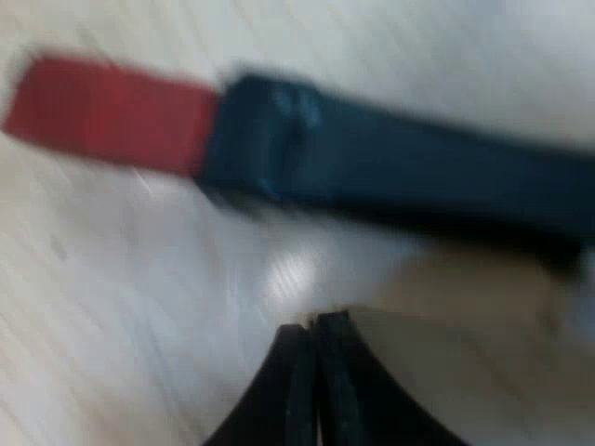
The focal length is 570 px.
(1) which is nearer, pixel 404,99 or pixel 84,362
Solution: pixel 404,99
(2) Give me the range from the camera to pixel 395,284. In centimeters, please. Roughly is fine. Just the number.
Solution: 12
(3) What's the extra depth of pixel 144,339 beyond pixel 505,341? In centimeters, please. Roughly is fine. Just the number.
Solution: 2
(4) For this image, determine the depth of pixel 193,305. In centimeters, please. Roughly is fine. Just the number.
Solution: 13
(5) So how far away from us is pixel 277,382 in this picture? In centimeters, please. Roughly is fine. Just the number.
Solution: 9
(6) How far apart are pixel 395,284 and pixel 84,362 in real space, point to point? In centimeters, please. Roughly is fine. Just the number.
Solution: 8
